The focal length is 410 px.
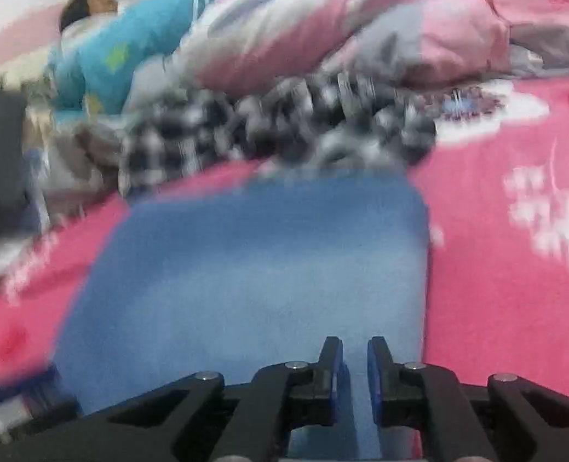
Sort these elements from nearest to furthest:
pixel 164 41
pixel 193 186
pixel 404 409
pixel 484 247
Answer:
pixel 404 409
pixel 484 247
pixel 193 186
pixel 164 41

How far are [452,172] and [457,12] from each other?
332mm

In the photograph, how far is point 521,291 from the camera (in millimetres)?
188

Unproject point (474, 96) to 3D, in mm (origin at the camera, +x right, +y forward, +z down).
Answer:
(251, 492, -187)

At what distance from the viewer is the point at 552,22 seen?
1.602 ft

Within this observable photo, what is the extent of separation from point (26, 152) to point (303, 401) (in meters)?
0.705

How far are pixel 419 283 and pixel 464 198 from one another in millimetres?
149

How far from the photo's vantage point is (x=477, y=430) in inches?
2.33

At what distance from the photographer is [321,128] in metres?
0.481

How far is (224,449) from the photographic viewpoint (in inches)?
2.39

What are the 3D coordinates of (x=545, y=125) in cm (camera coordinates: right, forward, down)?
(27.7, 36.8, -12.0)

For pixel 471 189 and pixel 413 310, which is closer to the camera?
pixel 413 310

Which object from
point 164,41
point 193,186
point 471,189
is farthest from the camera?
point 164,41

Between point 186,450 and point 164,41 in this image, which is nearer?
point 186,450

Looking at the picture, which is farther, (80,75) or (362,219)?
(80,75)

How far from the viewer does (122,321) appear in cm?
19.4

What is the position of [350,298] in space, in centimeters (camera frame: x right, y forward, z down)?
(2.7, 16.6, 2.8)

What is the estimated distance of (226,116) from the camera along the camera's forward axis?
65.5 cm

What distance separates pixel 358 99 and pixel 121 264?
35.6cm

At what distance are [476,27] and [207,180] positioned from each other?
43.6 cm

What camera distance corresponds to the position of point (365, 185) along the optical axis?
9.17 inches

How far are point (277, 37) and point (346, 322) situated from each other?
1.905 feet

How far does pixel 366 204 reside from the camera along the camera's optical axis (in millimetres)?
215
